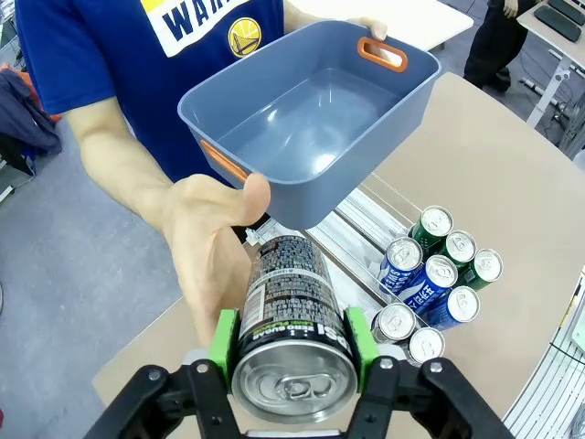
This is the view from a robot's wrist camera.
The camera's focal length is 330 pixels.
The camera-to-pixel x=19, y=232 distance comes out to 1669 mm.
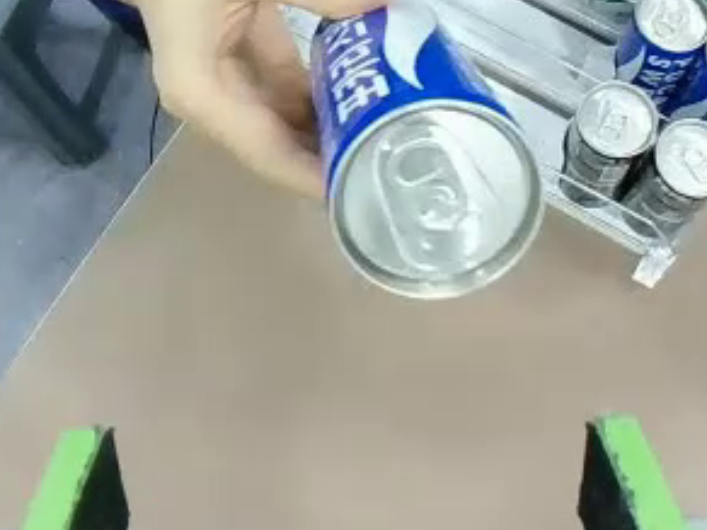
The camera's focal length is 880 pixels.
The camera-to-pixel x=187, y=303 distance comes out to 648 mm.
